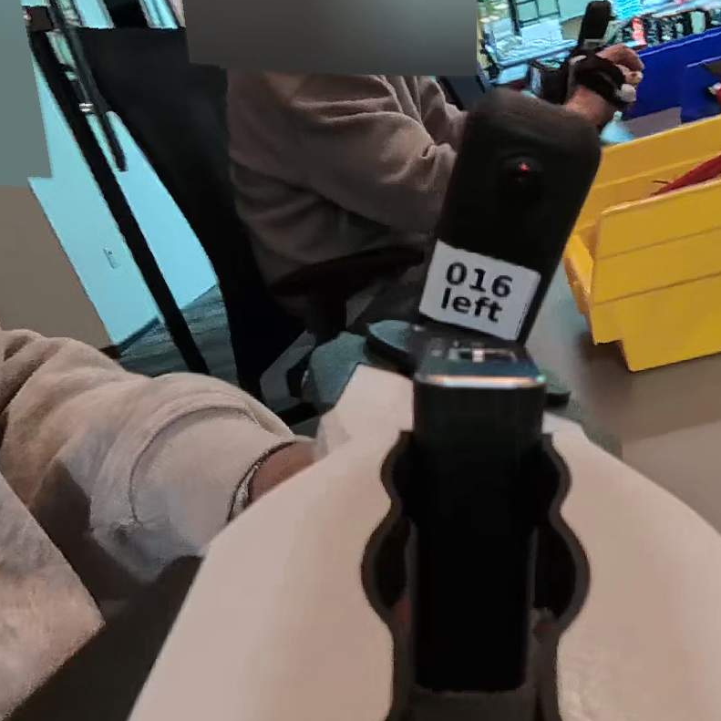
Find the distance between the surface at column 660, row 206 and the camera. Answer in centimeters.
Roughly 38.7 centimeters.
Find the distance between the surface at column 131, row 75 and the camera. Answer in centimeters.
Roughly 125.0 centimeters.
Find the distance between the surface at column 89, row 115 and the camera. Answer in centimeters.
Roughly 92.3 centimeters.
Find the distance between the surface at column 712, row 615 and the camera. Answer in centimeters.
Roughly 7.8 centimeters.
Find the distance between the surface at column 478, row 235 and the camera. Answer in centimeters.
Roughly 25.7 centimeters.
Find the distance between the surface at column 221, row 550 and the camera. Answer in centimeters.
Roughly 9.7 centimeters.
